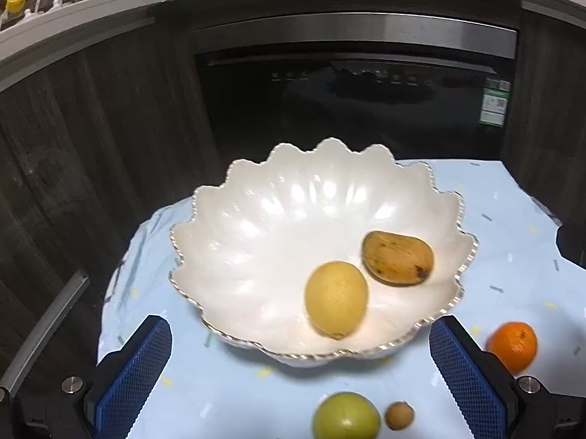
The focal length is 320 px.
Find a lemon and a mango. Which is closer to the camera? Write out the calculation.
Lemon: at (335, 298), depth ≈ 24.1 cm
Mango: at (397, 258), depth ≈ 27.9 cm
Comparison: 24.1 < 27.9
Answer: lemon
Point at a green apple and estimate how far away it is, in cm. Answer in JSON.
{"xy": [346, 422], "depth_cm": 17.7}
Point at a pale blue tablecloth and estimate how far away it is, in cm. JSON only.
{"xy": [537, 239], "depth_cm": 30.9}
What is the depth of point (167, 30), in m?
0.500
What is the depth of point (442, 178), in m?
0.421
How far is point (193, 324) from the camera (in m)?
0.288
